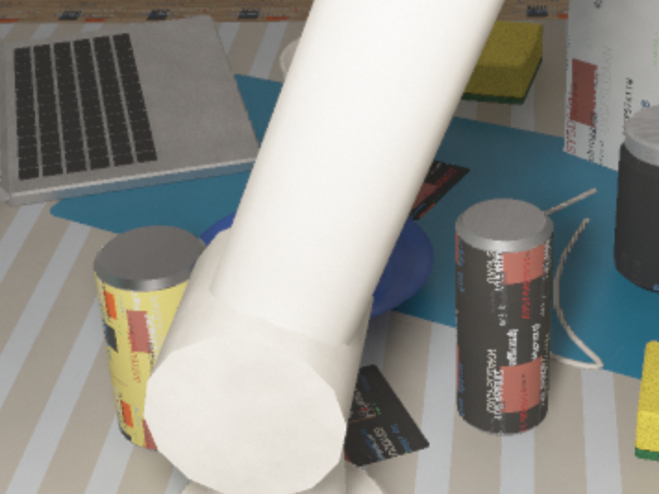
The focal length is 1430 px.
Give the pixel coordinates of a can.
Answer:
(502, 315)

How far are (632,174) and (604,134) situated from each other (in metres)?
0.17

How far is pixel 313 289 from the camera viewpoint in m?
0.62

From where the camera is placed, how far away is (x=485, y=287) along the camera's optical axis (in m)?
0.79

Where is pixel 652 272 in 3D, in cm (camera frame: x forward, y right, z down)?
(95.0, 20.9, 1.6)

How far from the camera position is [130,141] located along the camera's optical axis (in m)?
1.16

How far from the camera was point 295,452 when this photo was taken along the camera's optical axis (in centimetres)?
65.1

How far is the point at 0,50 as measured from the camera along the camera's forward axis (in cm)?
131.9

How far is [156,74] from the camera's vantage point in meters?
1.26

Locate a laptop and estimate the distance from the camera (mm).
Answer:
[37, 89], 1250 mm

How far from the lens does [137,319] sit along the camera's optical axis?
31.15 inches

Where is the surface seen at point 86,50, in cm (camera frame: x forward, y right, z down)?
(131.7, -22.8, -18.4)

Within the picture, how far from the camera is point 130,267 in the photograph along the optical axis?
2.604ft

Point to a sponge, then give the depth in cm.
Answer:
(506,63), 118.9 cm
